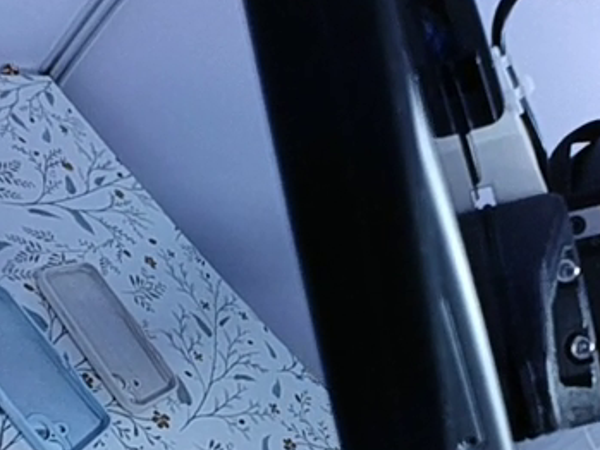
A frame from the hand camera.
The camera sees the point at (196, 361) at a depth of 574 mm.
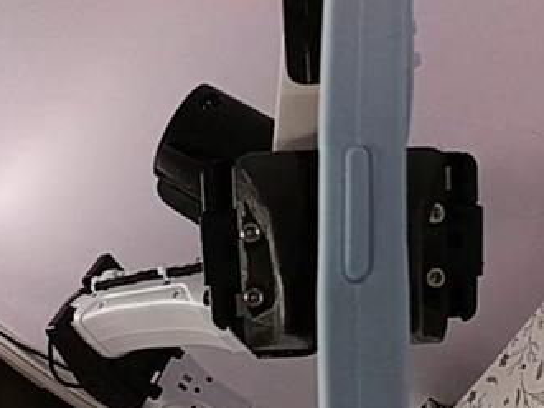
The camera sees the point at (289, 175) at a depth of 165 mm.
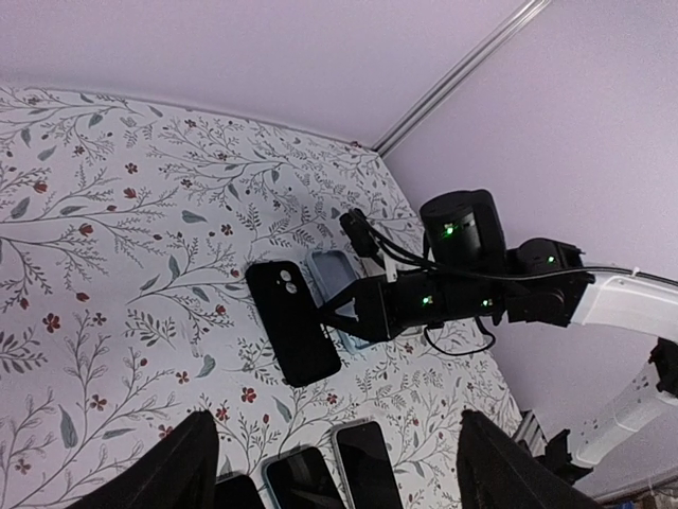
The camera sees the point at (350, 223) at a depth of 390 mm.
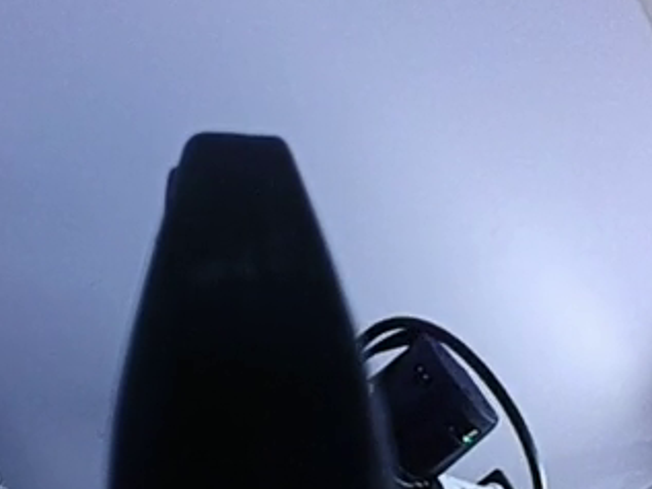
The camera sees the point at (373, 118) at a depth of 747 mm.
